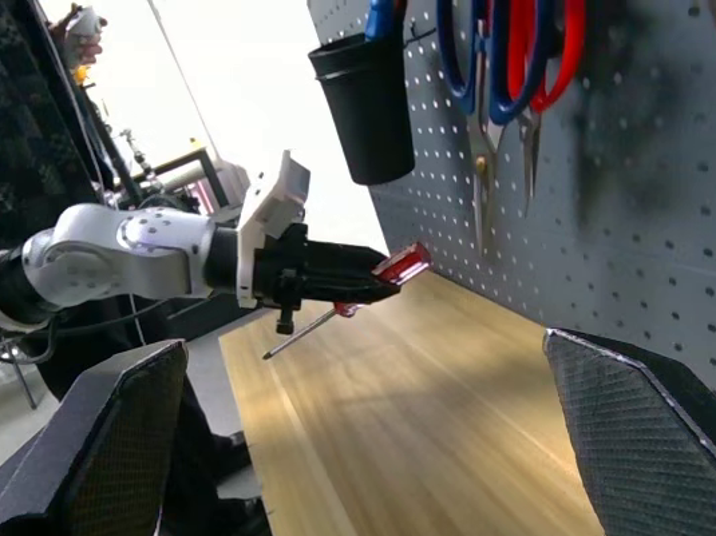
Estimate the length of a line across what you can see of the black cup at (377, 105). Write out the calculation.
Actual span: about 6.4 cm
Edge pixels: (334, 121), (406, 95)
Apparent span = sqrt((406 - 334)^2 + (121 - 95)^2) = 77 px
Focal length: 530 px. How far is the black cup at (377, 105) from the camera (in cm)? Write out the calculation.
Depth = focal length * actual span / apparent span = 530 * 6.4 / 77 = 44.1 cm
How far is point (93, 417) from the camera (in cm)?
6.9
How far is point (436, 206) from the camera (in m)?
0.58
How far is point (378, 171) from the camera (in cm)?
47.7
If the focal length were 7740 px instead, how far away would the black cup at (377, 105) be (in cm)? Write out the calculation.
Depth = focal length * actual span / apparent span = 7740 * 6.4 / 77 = 643.3 cm
